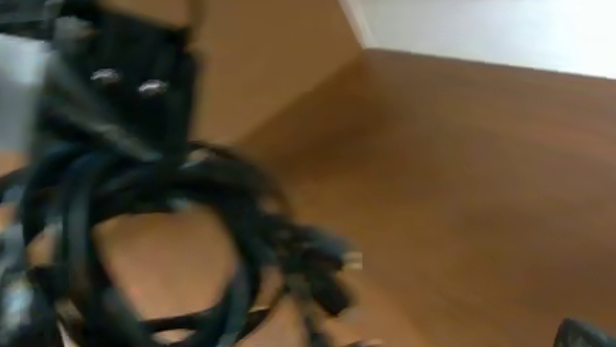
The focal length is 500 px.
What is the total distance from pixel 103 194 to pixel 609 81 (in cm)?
67.5

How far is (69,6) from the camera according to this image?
219 mm

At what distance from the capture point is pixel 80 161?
0.582 feet

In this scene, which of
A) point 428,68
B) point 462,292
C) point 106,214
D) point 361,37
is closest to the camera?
point 106,214

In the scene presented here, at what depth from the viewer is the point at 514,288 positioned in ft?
1.511

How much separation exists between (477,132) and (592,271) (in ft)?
0.935

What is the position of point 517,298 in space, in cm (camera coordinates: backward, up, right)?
(-45.0, -11.4, 19.0)

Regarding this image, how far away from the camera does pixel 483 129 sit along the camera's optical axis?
683mm

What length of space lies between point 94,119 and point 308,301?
11.2 cm

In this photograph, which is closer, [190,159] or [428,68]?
[190,159]

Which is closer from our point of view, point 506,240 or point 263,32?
point 506,240

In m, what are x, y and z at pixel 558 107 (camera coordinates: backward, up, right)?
(-0.646, 0.086, 0.328)

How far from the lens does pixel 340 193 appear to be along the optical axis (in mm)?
717

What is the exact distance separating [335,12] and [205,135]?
384 millimetres

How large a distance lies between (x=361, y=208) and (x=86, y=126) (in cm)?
50.5

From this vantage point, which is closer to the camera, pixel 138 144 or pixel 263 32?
pixel 138 144

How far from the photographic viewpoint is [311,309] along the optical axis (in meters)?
0.212

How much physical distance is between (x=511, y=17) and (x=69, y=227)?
726 millimetres

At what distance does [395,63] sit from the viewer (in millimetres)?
998

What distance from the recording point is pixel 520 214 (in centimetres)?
53.1

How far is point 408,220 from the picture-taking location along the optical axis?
0.602 m

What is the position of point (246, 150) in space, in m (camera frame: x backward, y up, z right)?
(-0.986, 0.046, -0.121)

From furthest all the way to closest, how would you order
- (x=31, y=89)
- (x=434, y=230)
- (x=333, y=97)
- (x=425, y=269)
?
1. (x=333, y=97)
2. (x=434, y=230)
3. (x=425, y=269)
4. (x=31, y=89)
